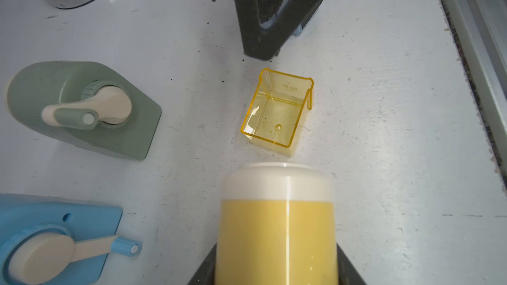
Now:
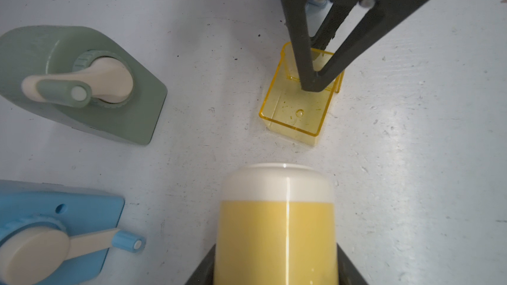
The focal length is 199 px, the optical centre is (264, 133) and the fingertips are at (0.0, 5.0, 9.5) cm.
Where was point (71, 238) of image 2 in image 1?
[76, 243]
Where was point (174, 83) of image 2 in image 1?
[167, 104]
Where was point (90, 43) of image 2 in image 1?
[96, 75]
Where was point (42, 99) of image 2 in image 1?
[57, 124]
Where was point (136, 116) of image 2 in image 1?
[134, 135]
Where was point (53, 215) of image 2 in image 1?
[61, 223]
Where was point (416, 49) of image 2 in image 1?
[376, 70]
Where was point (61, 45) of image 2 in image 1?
[73, 78]
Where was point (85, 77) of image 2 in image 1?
[93, 105]
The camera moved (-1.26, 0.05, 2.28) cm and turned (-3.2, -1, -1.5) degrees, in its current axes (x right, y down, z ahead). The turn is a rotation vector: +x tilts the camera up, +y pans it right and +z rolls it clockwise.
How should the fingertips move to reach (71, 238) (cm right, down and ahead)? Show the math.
In image 1: (76, 243)
Lens distortion: small, but non-square pixels can throw off triangulation
Depth ≈ 11.9 cm
Right of the camera ≈ -11.7 cm
Down from the camera ≈ 5.9 cm
From the fingertips = (right, down, depth) − fingertips = (-11.7, 5.9, 11.9) − (0.0, 5.0, 9.5) = (-11.7, 0.9, 2.4) cm
Between the fingers? no
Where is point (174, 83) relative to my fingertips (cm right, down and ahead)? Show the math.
In image 1: (167, 104)
Lens distortion: small
Corrected for the turn = (167, 104) rotated by (3.2, 1, 1.5) degrees = (171, 90)
Shift in y = 90 − 83 = 7 px, too small to triangulate
Depth ≈ 19.5 cm
Right of the camera ≈ -8.9 cm
Down from the camera ≈ -4.6 cm
From the fingertips = (right, down, depth) − fingertips = (-8.9, -4.6, 19.5) − (0.0, 5.0, 9.5) = (-8.9, -9.6, 10.0) cm
Between the fingers? no
